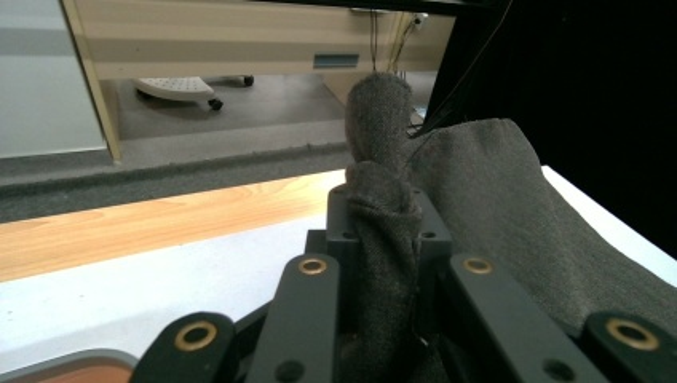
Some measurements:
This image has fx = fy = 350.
In this image, the depth of the spot at <280, 23> is roughly 1.275 m.
From where the picture was taken, the spot at <186, 217> is about 0.404 m away.
In this image, the depth of the spot at <88, 58> is roughly 1.069 m.
